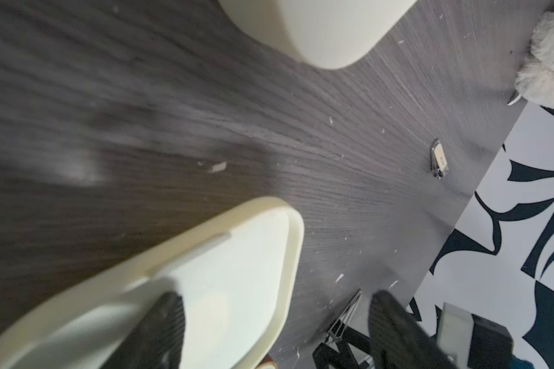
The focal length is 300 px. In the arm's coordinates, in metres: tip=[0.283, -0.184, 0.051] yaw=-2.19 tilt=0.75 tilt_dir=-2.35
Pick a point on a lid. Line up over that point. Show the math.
Lid: pixel (228, 253)
Where the gripper would land: (228, 263)
Error right in the image ~ 0.001 m
Error up in the image ~ 0.006 m
Image right, in the arm's axes = (cos(yaw), sin(yaw)) = (cos(-2.19), sin(-2.19)) = (-0.580, -0.814)
Image up, in the arm's axes = (-sin(yaw), cos(yaw)) = (0.814, -0.580)
Move = error right * image right + error up * image up = 0.001 * (-0.580, -0.814) + 0.006 * (0.814, -0.580) = (0.004, -0.004) m
Goal = tip + move = (0.283, -0.184) + (0.004, -0.004) = (0.287, -0.188) m
Length of the move = sqrt(0.004**2 + (-0.004)**2) = 0.006 m
Lined up already (within 0.02 m)? 0.006 < 0.02, so yes
